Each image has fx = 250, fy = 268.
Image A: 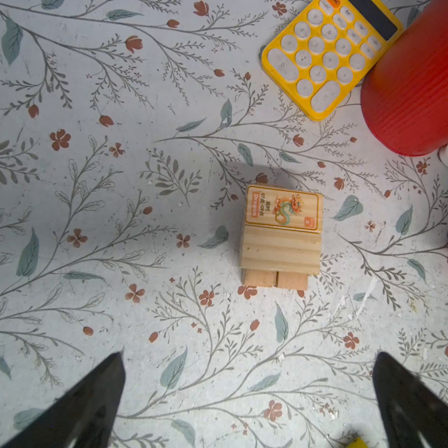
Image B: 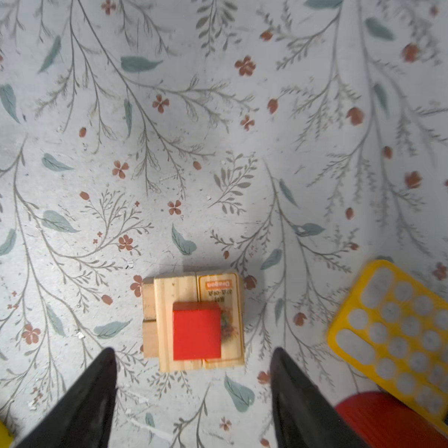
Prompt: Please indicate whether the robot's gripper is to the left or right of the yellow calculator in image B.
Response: Left

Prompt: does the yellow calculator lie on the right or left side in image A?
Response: Right

